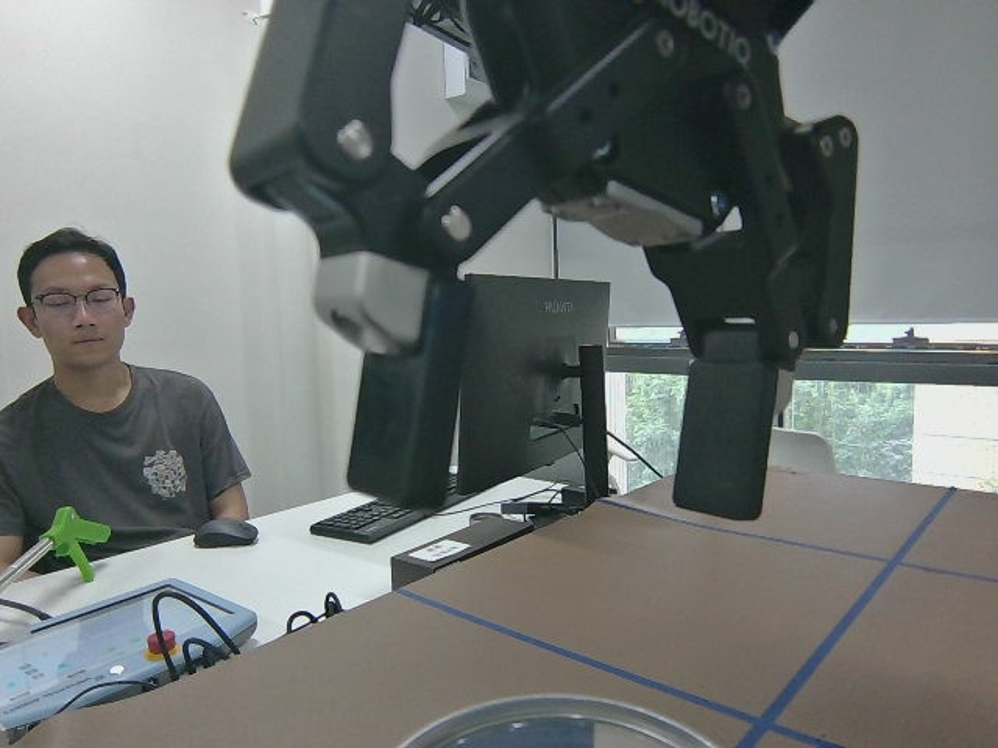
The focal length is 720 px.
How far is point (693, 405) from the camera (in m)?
0.23
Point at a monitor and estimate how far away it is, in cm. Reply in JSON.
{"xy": [524, 382], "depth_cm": 115.0}
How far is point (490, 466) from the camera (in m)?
1.09
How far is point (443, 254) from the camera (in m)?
0.15
